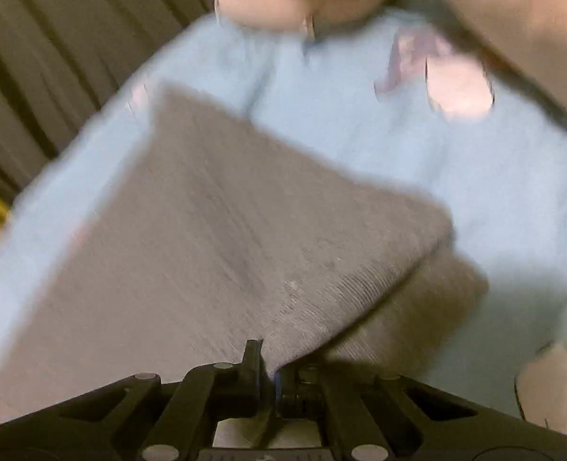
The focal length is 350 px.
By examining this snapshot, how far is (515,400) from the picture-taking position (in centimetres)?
10.2

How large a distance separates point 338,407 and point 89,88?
1.244m

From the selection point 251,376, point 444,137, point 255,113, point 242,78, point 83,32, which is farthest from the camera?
point 83,32

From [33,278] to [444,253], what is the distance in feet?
1.201

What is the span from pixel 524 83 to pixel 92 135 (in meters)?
0.535

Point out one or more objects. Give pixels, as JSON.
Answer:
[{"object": "grey pants", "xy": [238, 239]}]

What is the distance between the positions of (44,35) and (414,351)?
4.147 ft

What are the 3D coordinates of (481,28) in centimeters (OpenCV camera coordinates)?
(13.6, -14.2, 18.6)

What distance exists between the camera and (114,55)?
99.0 centimetres

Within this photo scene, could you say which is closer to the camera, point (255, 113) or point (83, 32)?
point (255, 113)

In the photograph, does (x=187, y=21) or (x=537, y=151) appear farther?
(x=187, y=21)

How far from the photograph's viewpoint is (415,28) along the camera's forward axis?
26.0 cm

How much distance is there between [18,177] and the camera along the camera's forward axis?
0.943 metres

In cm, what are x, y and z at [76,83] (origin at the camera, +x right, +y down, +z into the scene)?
(-67.1, -50.6, 95.7)

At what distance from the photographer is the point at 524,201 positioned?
14.5 centimetres

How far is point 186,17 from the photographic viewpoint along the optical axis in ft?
3.453

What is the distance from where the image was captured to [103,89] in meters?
1.021

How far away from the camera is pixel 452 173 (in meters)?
0.172
